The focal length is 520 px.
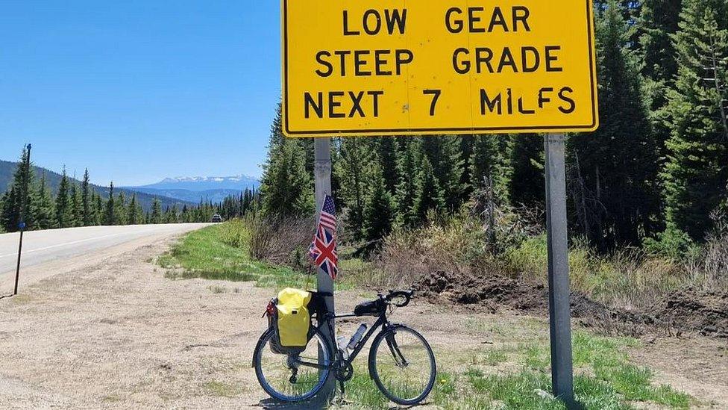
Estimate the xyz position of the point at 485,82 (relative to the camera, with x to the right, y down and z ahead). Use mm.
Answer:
(1148, -1151, 4906)

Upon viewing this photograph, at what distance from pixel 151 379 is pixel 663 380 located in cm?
540

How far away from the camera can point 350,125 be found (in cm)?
486

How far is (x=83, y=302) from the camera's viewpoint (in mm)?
10055

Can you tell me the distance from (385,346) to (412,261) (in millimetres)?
9969

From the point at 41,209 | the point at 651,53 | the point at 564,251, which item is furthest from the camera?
the point at 41,209

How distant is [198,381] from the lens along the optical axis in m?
5.32

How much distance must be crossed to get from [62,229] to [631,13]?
53507mm

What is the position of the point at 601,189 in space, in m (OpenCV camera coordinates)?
(16.46, -1.09, 36.12)

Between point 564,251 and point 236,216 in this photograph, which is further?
point 236,216

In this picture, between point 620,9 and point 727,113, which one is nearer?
point 727,113

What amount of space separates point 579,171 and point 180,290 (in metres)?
26.5

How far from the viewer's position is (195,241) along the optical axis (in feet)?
87.9

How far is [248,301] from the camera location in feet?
35.9

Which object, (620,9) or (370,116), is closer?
(370,116)

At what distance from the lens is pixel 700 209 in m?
24.4

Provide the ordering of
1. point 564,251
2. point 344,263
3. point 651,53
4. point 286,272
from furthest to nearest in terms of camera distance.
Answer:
point 651,53 > point 344,263 > point 286,272 > point 564,251

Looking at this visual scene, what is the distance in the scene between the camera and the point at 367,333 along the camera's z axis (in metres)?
4.89

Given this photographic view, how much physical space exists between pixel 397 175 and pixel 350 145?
879 centimetres

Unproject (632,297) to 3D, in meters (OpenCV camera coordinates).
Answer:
(5.13, 1.76, 9.94)

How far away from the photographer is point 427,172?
43.8m

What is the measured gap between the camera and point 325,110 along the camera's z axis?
4.88 meters

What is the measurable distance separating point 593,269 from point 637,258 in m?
1.77
